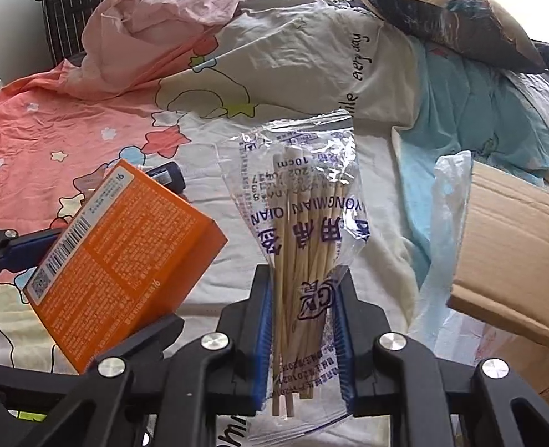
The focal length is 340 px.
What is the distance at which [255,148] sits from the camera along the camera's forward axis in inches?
5.08

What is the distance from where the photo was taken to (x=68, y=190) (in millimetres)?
417

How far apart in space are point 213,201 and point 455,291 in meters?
0.325

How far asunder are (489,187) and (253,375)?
197mm

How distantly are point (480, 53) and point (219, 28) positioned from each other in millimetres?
497

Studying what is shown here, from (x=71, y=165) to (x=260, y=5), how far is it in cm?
44.9

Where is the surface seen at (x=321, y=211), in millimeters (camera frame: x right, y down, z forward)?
(16, -4, 116)

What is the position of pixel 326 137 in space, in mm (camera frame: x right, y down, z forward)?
(21, -34, 133)

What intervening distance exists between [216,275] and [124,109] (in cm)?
40.9

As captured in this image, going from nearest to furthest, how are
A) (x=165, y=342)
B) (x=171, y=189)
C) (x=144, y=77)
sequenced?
(x=165, y=342), (x=171, y=189), (x=144, y=77)

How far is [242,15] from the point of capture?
22.07 inches

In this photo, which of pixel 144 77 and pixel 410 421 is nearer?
pixel 410 421

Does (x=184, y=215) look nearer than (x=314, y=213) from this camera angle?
No

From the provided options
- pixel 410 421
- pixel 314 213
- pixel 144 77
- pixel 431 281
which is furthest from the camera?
pixel 144 77

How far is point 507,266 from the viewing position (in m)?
0.142

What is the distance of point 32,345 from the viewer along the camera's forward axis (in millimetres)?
267

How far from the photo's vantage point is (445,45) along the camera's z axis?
516 mm

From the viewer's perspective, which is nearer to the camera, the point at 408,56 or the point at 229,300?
the point at 229,300

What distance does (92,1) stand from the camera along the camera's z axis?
786 mm

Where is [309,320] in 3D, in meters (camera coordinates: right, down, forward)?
(0.011, 0.032, 0.110)

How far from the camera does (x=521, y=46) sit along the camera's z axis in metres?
0.420

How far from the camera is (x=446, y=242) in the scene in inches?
12.47

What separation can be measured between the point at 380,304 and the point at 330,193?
231 millimetres
